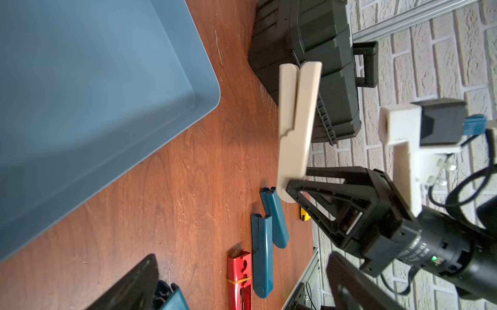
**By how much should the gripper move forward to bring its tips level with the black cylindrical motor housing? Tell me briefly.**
The black cylindrical motor housing: 0.037 m.

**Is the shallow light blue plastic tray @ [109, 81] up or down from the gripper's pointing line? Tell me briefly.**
Move the gripper up.

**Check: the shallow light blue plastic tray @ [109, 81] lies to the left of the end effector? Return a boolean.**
true

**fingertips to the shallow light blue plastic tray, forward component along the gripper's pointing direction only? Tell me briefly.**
I'd say 0.118 m.

